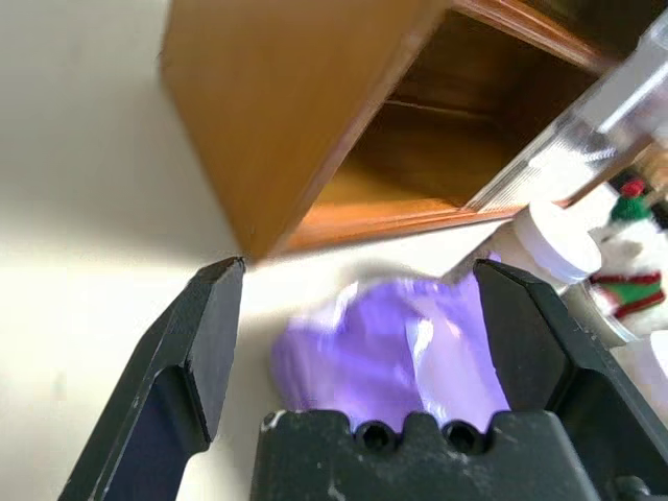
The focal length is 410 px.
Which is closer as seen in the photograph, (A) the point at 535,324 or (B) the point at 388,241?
(A) the point at 535,324

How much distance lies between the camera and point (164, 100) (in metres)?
0.268

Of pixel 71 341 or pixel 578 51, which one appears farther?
pixel 578 51

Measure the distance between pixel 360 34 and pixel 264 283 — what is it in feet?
0.409

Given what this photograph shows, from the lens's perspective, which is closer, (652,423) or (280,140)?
(652,423)

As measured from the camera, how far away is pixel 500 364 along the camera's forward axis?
9.7cm

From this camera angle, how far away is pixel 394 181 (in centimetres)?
31.9

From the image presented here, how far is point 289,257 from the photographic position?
9.22 inches

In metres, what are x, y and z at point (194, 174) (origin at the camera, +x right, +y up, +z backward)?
(-0.080, 0.045, -0.238)

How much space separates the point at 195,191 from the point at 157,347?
0.565 feet

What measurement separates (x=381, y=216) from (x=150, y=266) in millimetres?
151

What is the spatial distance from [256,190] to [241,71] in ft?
0.195

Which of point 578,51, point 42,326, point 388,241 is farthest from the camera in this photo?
point 388,241

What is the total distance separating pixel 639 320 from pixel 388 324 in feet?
0.961

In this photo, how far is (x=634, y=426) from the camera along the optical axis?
2.45 inches

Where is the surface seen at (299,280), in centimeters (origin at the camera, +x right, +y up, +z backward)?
(-1.8, -1.6, -22.7)

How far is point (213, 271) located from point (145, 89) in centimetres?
22.4

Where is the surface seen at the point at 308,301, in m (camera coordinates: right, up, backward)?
(-0.013, -0.027, -0.221)

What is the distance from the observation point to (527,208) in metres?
0.250

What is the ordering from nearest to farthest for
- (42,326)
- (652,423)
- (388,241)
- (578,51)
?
(652,423) → (42,326) → (578,51) → (388,241)

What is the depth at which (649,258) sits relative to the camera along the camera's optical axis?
0.356 meters

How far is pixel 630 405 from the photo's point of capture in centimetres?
6.3

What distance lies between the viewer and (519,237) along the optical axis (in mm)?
247
